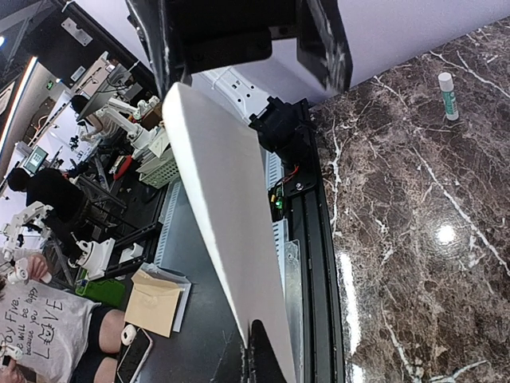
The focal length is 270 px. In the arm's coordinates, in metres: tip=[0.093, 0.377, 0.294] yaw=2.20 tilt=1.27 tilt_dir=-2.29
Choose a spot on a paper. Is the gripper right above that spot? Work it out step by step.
Paper: pixel (217, 149)
Going straight down, the gripper lands at: (383, 363)
Error right in the image ≈ 0.016 m, after correcting for the viewing angle (in raw pixels, the point is left of the landing spot)
Error up in the image ≈ 0.051 m
Image right, in the arm's axes = (cos(yaw), sin(yaw)) = (cos(2.20), sin(2.20)) = (-0.589, 0.808)
Image up, in the arm's axes = (-sin(yaw), cos(yaw)) = (-0.808, -0.589)
Move = error right × image right + error up × image up = 0.016 × (-0.589, 0.808) + 0.051 × (-0.808, -0.589) = (-0.051, -0.017) m
Target = tip + move = (0.093, 0.377) + (-0.051, -0.017) = (0.042, 0.360) m
Length of the move = √((-0.051)² + (-0.017)²) = 0.054 m
Lined up (within 0.02 m)? 0.054 ≥ 0.02, so no
